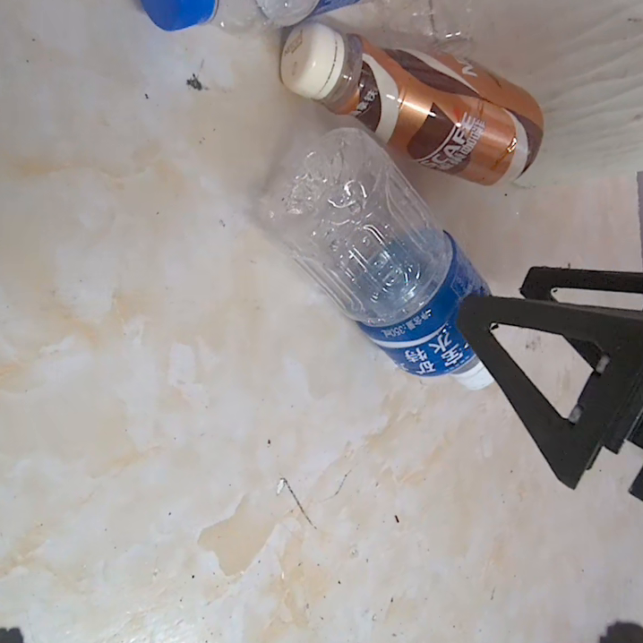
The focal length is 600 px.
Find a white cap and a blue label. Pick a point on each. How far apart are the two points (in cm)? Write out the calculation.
White cap: at (312, 58), depth ≈ 28.5 cm
Blue label: at (425, 345), depth ≈ 31.1 cm
Gap in the image plane ≈ 14.1 cm
Depth gap = 31.1 − 28.5 = 2.6 cm
Straight-line distance = √(gap in the image plane² + depth gap²) = √(14.1² + 2.6²) = 14.3 cm
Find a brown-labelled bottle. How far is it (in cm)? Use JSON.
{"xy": [455, 121], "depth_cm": 32.3}
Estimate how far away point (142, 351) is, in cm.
24.6
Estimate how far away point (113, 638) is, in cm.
23.1
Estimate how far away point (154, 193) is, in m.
0.254
